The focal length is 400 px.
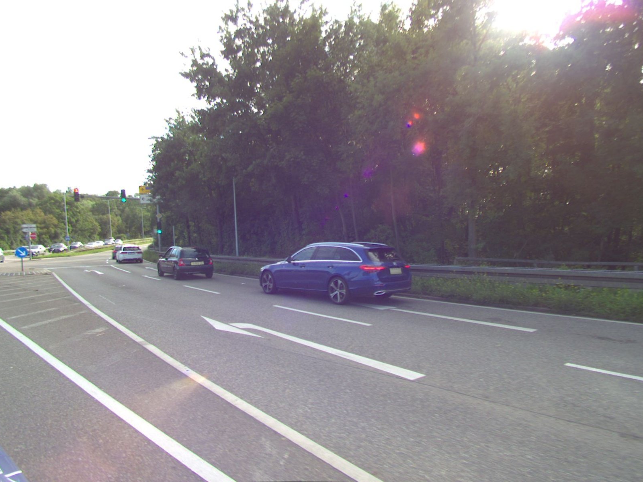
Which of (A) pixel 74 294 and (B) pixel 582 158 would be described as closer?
(A) pixel 74 294

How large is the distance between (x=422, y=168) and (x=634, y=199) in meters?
7.43

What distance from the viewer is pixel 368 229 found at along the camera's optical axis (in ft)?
66.2

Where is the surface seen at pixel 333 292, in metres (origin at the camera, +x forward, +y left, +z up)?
(9.57, -0.28, -1.19)

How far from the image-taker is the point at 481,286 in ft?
31.7

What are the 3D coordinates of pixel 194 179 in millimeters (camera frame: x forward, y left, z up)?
(27630, 8932, 4179)

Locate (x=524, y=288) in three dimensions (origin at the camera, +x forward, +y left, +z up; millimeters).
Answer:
(9239, -4521, -1026)

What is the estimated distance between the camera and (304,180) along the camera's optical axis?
52.3 ft

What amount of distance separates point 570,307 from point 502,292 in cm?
133

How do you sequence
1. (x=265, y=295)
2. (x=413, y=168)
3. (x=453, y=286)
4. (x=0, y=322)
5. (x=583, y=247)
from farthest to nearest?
(x=413, y=168) → (x=583, y=247) → (x=265, y=295) → (x=453, y=286) → (x=0, y=322)

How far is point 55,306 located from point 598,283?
1236 cm

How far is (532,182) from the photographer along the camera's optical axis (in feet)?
49.0

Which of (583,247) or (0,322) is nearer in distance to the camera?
(0,322)

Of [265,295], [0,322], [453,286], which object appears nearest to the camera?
[0,322]

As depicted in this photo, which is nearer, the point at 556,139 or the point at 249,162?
the point at 556,139

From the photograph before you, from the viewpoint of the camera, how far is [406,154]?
63.1ft

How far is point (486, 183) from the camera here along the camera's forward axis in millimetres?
12841

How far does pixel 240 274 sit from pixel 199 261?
2.51 m

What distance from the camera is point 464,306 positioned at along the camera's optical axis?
9141mm

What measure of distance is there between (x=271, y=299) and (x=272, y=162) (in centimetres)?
745

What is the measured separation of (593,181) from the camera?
40.7ft

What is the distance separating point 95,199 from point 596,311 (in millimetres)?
36117

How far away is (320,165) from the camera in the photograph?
52.7ft
